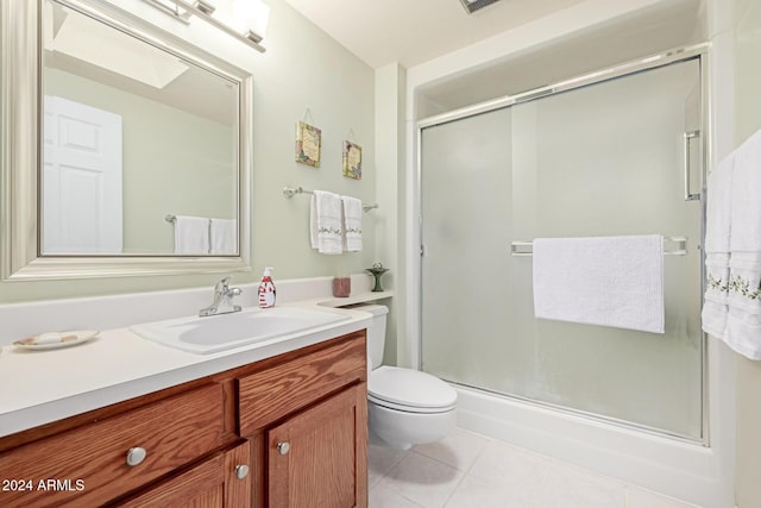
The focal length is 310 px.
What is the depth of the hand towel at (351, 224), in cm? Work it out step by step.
Endpoints: (351, 196), (355, 252)
Physical size ≈ 30.6 cm
Apparent size = √((355 - 351)² + (252 - 196)²) = 56 px
Distance from the camera = focal length × physical size / apparent size = 310 × 30.6 / 56 = 169.4 cm
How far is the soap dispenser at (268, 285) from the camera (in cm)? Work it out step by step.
Endpoints: (267, 267), (267, 308)
Physical size ≈ 16.9 cm
Apparent size = 308 - 267 = 41 px
Distance from the camera = focal length × physical size / apparent size = 310 × 16.9 / 41 = 127.8 cm
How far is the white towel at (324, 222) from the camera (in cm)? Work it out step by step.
Endpoints: (325, 191), (327, 254)
Physical size ≈ 32.4 cm
Apparent size = √((327 - 325)² + (254 - 191)²) = 63 px
Distance from the camera = focal length × physical size / apparent size = 310 × 32.4 / 63 = 159.4 cm
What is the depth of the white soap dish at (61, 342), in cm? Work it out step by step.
Endpoints: (12, 345), (98, 336)
Physical size ≈ 20.9 cm
Apparent size = √((98 - 12)² + (345 - 336)²) = 86 px
Distance from the camera = focal length × physical size / apparent size = 310 × 20.9 / 86 = 75.3 cm
